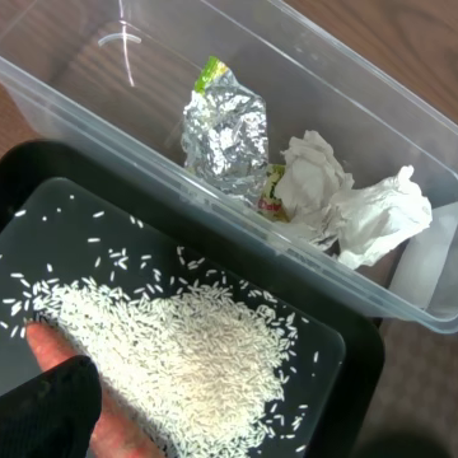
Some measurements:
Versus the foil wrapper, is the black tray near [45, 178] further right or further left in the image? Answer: left
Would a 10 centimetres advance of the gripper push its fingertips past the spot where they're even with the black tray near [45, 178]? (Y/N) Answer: N
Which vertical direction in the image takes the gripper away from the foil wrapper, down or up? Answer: down
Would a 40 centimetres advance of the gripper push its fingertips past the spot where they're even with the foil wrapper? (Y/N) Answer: Y
